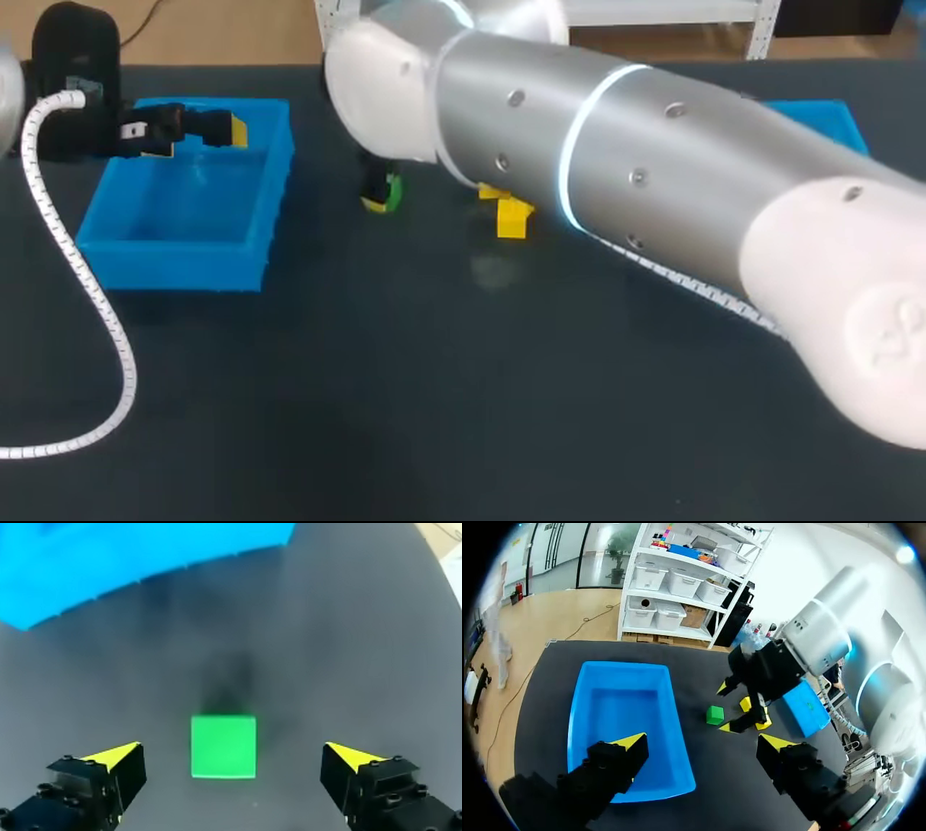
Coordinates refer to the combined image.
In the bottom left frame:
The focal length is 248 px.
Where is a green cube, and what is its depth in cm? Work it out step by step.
Position in the image: (225, 745)
Endpoints: (190, 747), (256, 747)
Apparent size = 256 - 190 = 66 px
Real size ≈ 3.0 cm
Depth = focal length · real size / apparent size = 248 · 3.0 / 66 = 11.3 cm
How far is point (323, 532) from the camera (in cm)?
16.1
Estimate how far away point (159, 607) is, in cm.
14.4
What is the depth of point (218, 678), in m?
0.138
